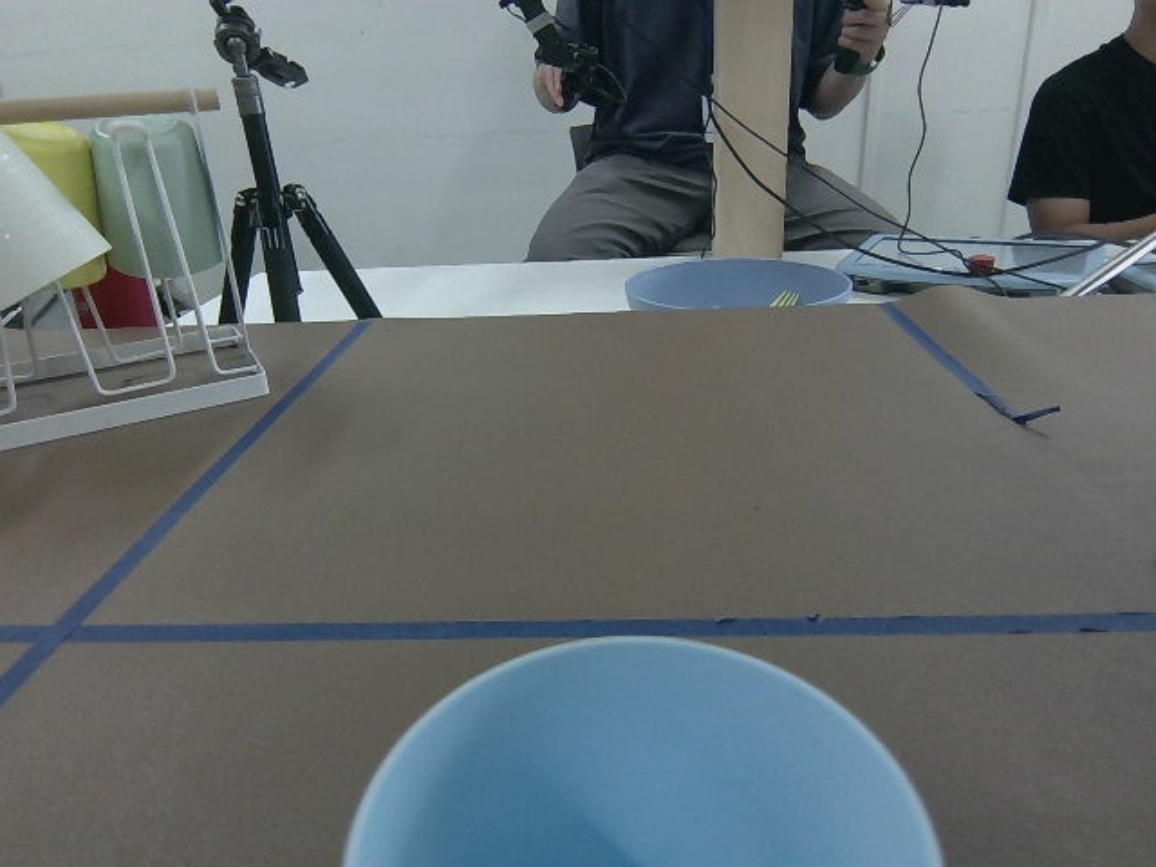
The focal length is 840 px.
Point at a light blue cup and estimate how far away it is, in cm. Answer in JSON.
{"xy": [604, 750], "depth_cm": 15.4}
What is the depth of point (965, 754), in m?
0.233
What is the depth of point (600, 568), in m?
0.327
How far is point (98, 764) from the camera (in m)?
0.244
